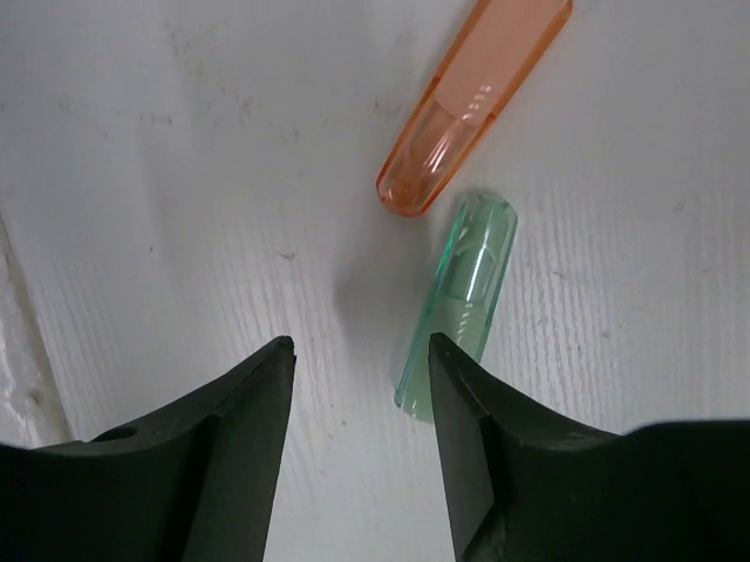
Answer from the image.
1. How far past the fingertips, in the pointing direction, is the small translucent orange cap at (506, 35)?
(A) 107mm
(B) 41mm
(C) 173mm
(D) 66mm
(D)
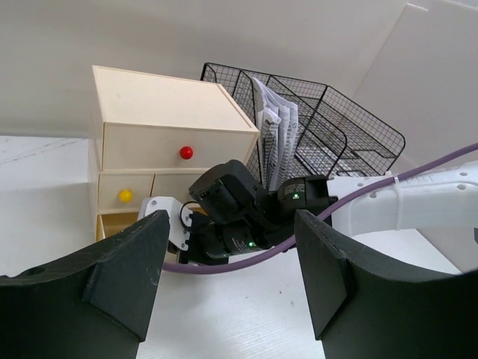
2. How far past the fingertips, in the pointing direction, is the red knob at (187, 152)?
(A) 310mm
(B) 106mm
(C) 217mm
(D) 152mm
(C)
